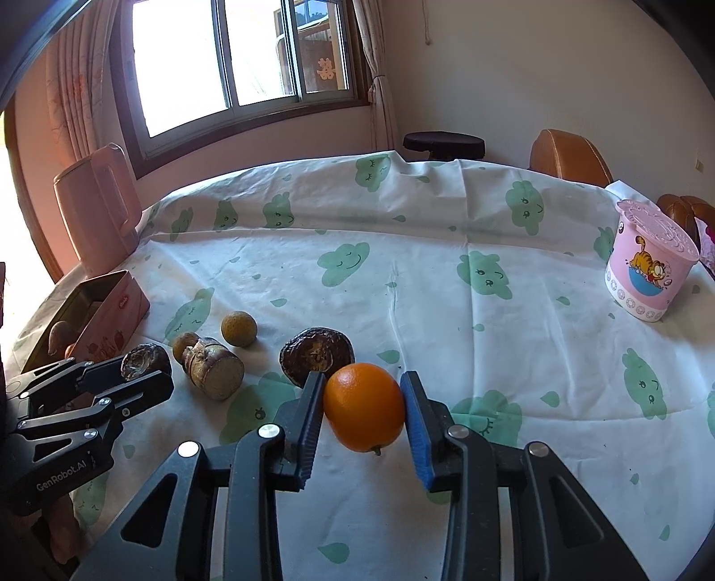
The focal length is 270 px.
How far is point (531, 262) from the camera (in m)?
0.219
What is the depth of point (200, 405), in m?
0.147
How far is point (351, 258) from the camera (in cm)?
24.7
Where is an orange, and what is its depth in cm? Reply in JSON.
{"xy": [363, 404], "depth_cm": 9.7}
